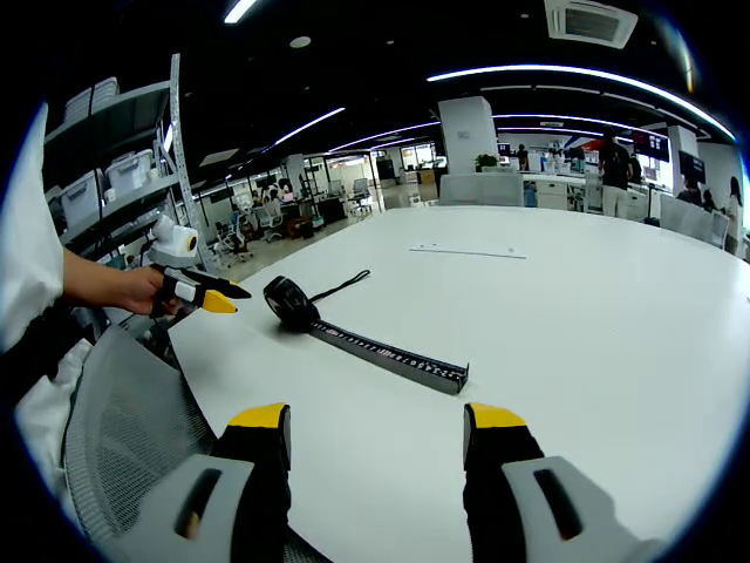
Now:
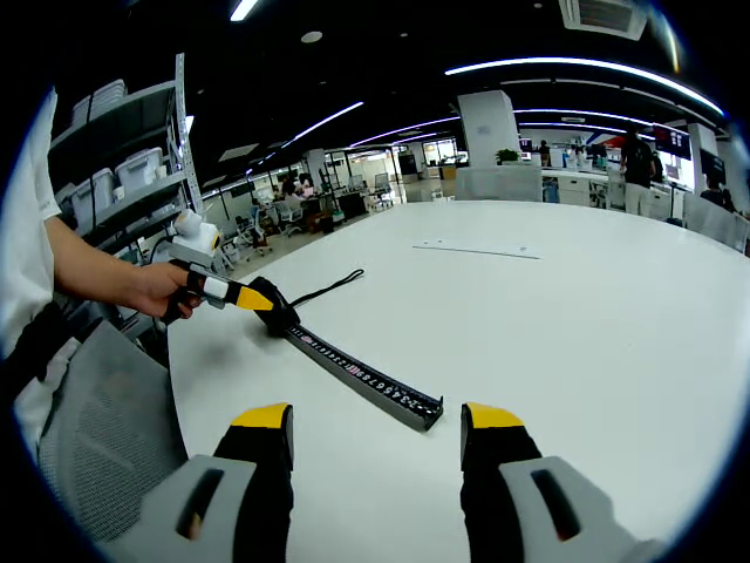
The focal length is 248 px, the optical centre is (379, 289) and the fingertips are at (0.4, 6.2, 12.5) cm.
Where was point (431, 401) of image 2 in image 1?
[458, 369]
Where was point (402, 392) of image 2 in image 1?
[433, 365]
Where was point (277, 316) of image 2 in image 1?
[300, 312]
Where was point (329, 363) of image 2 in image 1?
[360, 350]
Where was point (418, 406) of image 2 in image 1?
[449, 374]
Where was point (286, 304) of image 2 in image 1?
[307, 301]
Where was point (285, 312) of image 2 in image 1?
[307, 309]
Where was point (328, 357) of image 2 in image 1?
[358, 345]
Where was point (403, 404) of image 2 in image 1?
[436, 374]
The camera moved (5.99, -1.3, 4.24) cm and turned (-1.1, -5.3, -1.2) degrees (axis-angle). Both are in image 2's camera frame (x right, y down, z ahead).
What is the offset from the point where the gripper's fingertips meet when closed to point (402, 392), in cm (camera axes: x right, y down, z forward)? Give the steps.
Match in image 1: (433, 365)
Lens distortion: small
Without the rotation = (433, 365) rotated by (1.1, 5.3, 1.2) degrees = (456, 363)
Disparity in x = 456 - 402 = 54 px
Pixels from centre = 456 - 379 = 77 px
Depth = (focal length × move right - pixels from centre × move ahead) / disparity = (248 × 5.99 - 77 × 4.24) / 54 = (1485.52 - 326.48) / 54 = 1159.04 / 54 = 21.5 cm
Right of the camera ≈ 2.1 cm
Down from the camera ≈ 9.5 cm
Offset = (right, down, depth) - fingertips = (2.1, 9.5, 21.5) - (0.4, 6.2, 12.5) = (1.7, 3.3, 9.0) cm
Between the fingers? no
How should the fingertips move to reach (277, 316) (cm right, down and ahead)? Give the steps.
Match in image 1: (300, 312)
Lens distortion: too large to triangulate
Estimated depth ≈ 34.0 cm
Right of the camera ≈ -15.0 cm
Down from the camera ≈ 3.9 cm
Offset = (right, down, depth) - fingertips = (-15.0, 3.9, 34.0) - (0.4, 6.2, 12.5) = (-15.4, -2.3, 21.5) cm
Between the fingers? no
